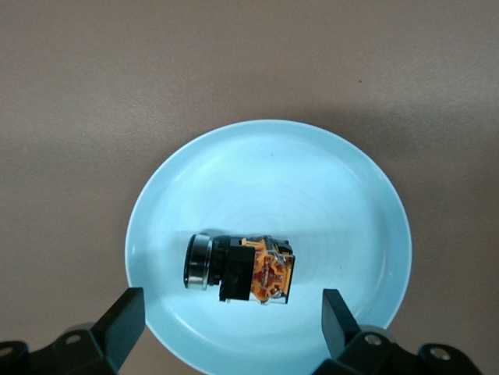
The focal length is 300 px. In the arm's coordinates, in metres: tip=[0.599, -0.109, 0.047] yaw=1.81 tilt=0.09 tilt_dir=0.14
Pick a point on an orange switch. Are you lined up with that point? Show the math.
Orange switch: at (249, 269)
Spot straight below the gripper: (235, 285)
Error right in the picture ≈ 0.009 m
Error up in the picture ≈ 0.010 m
Picture right, in the arm's axes = (cos(yaw), sin(yaw)) = (cos(1.81), sin(1.81)) = (-0.237, 0.972)
Picture up, in the arm's axes = (-sin(yaw), cos(yaw)) = (-0.972, -0.237)
Move = error right × picture right + error up × picture up = 0.009 × (-0.237, 0.972) + 0.010 × (-0.972, -0.237) = (-0.012, 0.006) m
New position = tip + move = (0.599, -0.109) + (-0.012, 0.006) = (0.587, -0.103) m
Distance to move = √((-0.012)² + 0.006²) = 0.013 m
Lined up (within 0.02 m)? 0.013 < 0.02, so yes
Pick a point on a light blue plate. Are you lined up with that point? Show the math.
Light blue plate: at (312, 156)
Spot straight below the gripper: (235, 285)
Error right in the picture ≈ 0.050 m
Error up in the picture ≈ 0.076 m
Picture right, in the arm's axes = (cos(yaw), sin(yaw)) = (cos(1.81), sin(1.81)) = (-0.237, 0.972)
Picture up, in the arm's axes = (-sin(yaw), cos(yaw)) = (-0.972, -0.237)
Move = error right × picture right + error up × picture up = 0.050 × (-0.237, 0.972) + 0.076 × (-0.972, -0.237) = (-0.086, 0.031) m
New position = tip + move = (0.599, -0.109) + (-0.086, 0.031) = (0.513, -0.078) m
Distance to move = √((-0.086)² + 0.031²) = 0.091 m
Lined up (within 0.02 m)? 0.091 ≥ 0.02, so no
